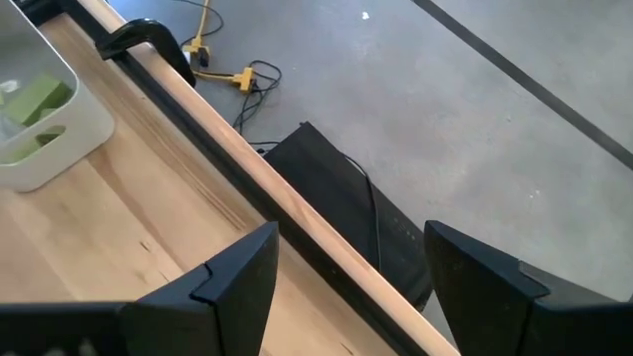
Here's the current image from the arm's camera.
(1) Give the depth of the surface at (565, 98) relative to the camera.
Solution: 4.8 feet
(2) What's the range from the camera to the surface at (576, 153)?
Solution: 4.5 feet
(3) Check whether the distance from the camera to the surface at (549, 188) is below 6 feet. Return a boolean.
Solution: true
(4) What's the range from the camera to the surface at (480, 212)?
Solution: 4.2 feet
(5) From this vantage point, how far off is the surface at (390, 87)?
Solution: 4.7 feet
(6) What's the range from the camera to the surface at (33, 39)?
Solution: 1.3 feet
